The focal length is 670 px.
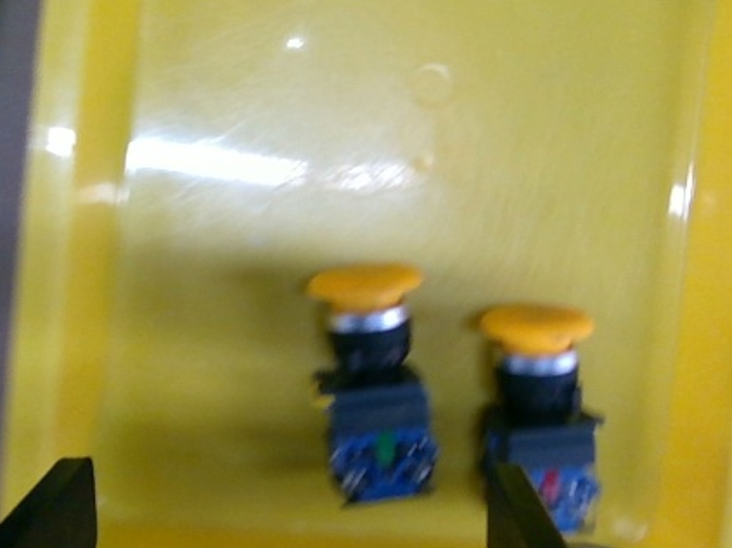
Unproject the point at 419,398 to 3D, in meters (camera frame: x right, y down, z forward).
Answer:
(0.018, 0.042, 0.232)

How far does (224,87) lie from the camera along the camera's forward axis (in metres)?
0.24

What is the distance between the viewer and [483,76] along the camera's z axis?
0.823 ft

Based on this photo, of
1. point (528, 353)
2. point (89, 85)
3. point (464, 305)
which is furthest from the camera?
point (464, 305)

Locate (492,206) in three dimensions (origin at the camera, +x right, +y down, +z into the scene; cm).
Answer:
(4.8, -2.6, 25.6)

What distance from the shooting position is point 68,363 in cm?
22.0

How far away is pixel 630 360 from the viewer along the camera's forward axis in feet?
0.89

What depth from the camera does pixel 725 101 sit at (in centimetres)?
25.6

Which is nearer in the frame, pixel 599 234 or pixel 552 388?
pixel 552 388

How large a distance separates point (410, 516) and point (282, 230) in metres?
0.12

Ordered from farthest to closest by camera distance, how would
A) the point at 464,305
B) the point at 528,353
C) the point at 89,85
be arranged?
the point at 464,305
the point at 528,353
the point at 89,85

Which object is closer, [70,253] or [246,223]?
[70,253]

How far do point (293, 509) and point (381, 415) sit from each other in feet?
0.19

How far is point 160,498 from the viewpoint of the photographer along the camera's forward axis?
24.7cm

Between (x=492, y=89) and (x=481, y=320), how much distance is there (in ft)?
0.29

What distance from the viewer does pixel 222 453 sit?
0.818 ft

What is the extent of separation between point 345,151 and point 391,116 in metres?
0.02

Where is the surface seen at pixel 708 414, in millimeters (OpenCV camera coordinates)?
(130, 53, 260)

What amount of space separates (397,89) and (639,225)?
10.9 cm

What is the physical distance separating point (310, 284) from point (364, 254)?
0.02 metres

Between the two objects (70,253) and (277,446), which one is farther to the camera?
(277,446)

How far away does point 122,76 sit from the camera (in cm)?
22.7

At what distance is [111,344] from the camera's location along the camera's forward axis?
23.9 cm
